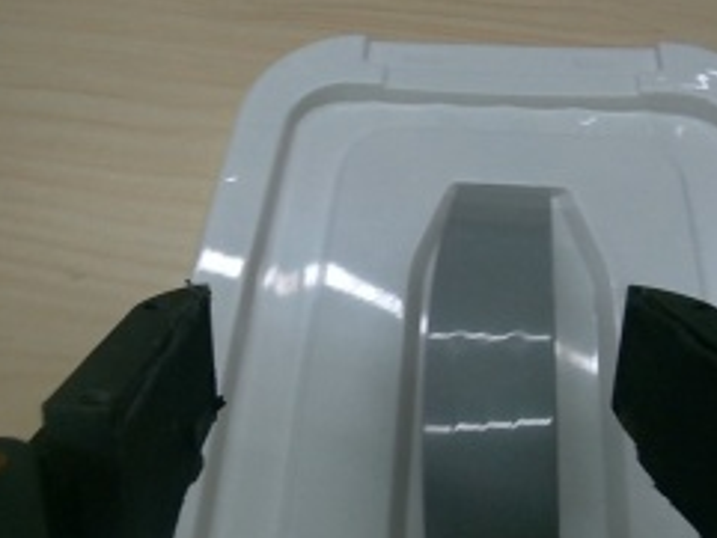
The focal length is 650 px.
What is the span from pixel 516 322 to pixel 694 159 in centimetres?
10.5

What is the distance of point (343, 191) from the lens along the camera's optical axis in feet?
0.648

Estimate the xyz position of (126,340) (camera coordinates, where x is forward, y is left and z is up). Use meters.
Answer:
(0.081, 0.029, -0.009)

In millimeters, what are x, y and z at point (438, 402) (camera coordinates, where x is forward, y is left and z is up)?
(116, -14, -24)

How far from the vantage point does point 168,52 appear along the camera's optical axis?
0.237 metres

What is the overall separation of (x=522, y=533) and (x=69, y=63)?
22.2 cm

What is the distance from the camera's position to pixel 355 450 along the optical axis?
0.160 m

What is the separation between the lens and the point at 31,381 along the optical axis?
180 mm

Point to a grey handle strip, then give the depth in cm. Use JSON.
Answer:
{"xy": [495, 328], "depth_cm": 12.2}

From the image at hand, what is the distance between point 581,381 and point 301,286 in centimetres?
8.0

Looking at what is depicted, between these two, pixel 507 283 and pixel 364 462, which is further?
pixel 364 462

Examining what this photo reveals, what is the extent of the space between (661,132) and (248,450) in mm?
152

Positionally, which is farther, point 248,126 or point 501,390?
point 248,126

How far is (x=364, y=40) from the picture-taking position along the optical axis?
0.223m

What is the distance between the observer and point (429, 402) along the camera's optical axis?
0.381 feet

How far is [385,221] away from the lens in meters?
0.191

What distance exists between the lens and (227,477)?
159 millimetres

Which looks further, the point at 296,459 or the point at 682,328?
the point at 296,459
